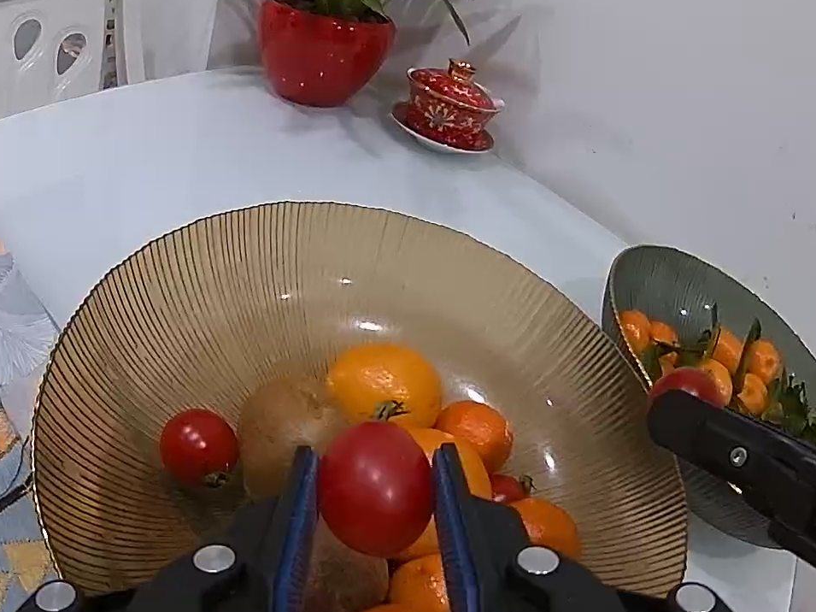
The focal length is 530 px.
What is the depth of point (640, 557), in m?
0.193
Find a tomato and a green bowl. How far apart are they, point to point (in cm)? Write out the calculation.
Tomato: at (374, 487), depth ≈ 11.2 cm
Green bowl: at (673, 287), depth ≈ 38.2 cm
Difference in the image plane ≈ 25.7 cm
Depth difference = 38.2 − 11.2 = 27.0 cm
Total distance = √(difference in the image plane² + depth difference²) = √(25.7² + 27.0²) = 37.3 cm
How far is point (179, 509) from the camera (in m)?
0.203
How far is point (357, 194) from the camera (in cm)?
44.3
